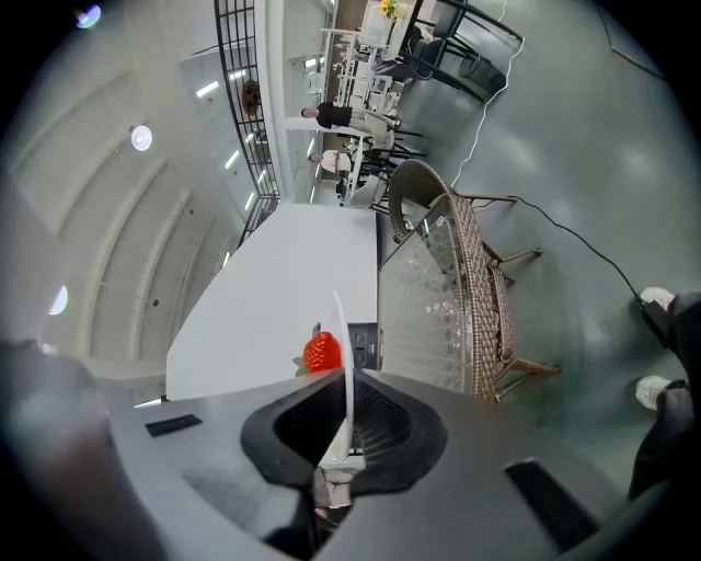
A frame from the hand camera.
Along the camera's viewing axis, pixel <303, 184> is 529.1 centimeters out.
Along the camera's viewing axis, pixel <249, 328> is 201.8 centimeters out.
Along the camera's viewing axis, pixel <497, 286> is 45.3 centimeters out.
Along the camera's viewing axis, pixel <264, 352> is 194.6 centimeters out.
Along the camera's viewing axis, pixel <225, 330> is 194.6 centimeters out.
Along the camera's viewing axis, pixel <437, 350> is 39.5 centimeters out.
